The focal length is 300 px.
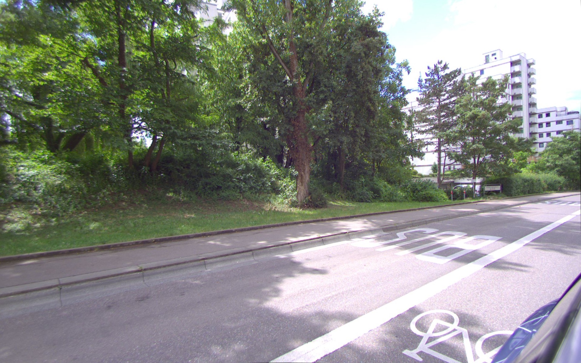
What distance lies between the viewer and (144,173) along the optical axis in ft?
43.4

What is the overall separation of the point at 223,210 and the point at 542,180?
3380 cm

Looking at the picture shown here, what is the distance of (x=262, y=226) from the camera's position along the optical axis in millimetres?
8366

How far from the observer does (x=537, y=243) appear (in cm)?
710

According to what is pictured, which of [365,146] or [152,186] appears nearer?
[152,186]

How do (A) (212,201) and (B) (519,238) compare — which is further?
(A) (212,201)

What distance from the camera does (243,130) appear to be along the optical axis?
69.2ft

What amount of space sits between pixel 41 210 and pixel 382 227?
10382 mm

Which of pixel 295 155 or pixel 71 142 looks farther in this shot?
pixel 71 142

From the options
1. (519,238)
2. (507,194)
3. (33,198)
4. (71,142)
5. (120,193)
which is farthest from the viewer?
(507,194)

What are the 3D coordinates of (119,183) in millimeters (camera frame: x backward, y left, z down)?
(-11957, 6634, 220)

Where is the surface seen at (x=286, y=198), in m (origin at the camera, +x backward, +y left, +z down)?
(-14.26, -0.01, 0.95)

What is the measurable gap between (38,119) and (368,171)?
2092 centimetres

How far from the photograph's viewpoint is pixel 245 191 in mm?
13910

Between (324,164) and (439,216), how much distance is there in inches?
467

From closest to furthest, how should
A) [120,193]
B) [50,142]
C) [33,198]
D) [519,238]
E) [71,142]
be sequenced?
[519,238], [33,198], [120,193], [50,142], [71,142]

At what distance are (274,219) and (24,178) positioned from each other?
8.67 metres

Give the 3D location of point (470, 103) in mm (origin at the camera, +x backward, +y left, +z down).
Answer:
(-23415, -14312, -5558)

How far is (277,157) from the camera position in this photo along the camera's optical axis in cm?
2591

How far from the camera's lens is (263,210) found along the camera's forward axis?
11743 millimetres

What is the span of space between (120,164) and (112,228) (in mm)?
6292

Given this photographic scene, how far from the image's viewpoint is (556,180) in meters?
34.3

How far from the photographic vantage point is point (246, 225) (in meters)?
8.20
